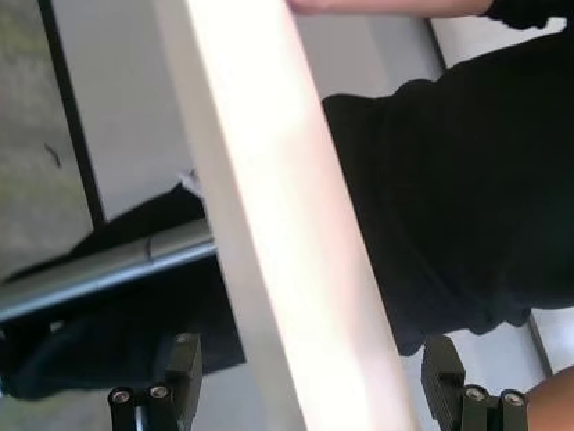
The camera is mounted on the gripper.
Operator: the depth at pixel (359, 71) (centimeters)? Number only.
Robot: 131.8
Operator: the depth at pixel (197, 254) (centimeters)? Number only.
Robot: 42.9
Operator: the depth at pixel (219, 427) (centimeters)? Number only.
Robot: 141.2
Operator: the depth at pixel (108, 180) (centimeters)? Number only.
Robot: 151.2
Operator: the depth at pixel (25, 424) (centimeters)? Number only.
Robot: 107.5
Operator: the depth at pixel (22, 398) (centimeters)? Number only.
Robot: 92.6
